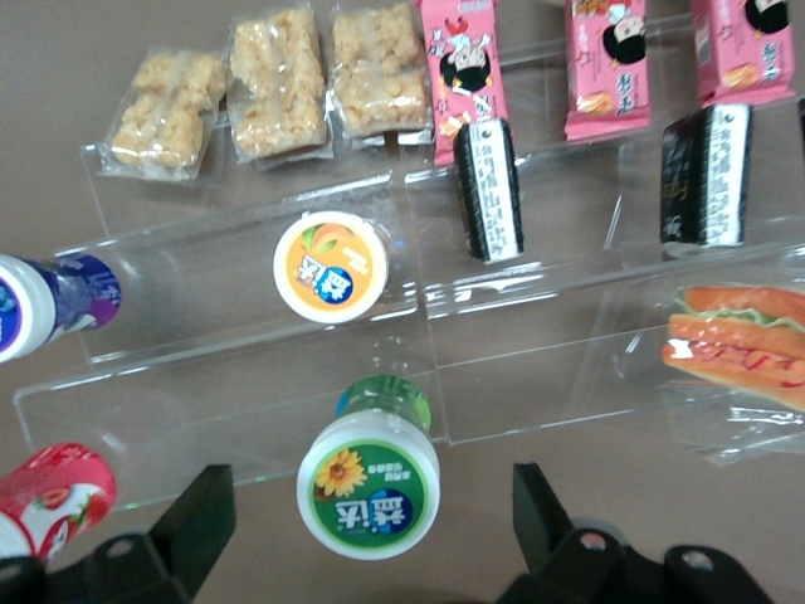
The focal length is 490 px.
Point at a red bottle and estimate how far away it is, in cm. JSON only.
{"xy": [52, 496], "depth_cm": 23.1}
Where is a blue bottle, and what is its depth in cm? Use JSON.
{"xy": [44, 302], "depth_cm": 24.7}
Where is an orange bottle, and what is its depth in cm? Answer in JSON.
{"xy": [331, 266], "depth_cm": 23.6}
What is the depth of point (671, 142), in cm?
28.6
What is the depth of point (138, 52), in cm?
38.7
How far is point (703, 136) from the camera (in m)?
0.254
